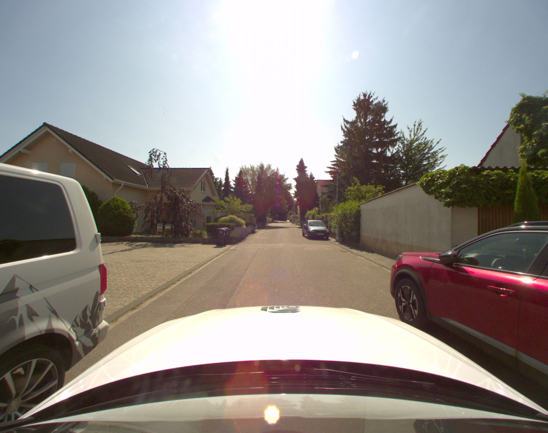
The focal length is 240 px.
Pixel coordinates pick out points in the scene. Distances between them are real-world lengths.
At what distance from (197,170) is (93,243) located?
23766mm

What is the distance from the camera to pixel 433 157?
26694 millimetres

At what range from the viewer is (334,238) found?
17.5 meters

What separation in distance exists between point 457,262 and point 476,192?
3.68 meters

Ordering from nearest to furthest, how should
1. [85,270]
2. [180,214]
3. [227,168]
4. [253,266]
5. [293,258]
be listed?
[85,270], [253,266], [293,258], [180,214], [227,168]

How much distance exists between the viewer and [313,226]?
1801cm

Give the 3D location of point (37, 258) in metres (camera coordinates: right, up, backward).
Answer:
(-1.66, -0.29, -1.69)

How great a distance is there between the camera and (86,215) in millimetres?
2175

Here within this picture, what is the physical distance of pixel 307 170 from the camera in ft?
150

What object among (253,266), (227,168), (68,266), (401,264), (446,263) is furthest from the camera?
(227,168)

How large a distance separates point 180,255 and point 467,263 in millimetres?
9315

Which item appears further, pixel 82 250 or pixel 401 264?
pixel 401 264

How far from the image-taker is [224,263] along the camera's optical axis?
26.1ft

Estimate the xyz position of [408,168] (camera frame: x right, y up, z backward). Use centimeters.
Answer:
(1730, 608, -3031)

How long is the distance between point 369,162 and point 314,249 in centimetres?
2541

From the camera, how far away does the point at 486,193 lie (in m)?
5.30

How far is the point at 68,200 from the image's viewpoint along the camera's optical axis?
203 cm

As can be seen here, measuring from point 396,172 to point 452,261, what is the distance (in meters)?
33.1

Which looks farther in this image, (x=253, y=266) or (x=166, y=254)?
(x=166, y=254)

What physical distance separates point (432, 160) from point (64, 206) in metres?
35.0

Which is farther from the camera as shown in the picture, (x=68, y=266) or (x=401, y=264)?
(x=401, y=264)

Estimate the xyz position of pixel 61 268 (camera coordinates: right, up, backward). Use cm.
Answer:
(-164, -40, -186)

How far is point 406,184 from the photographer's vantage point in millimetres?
7825
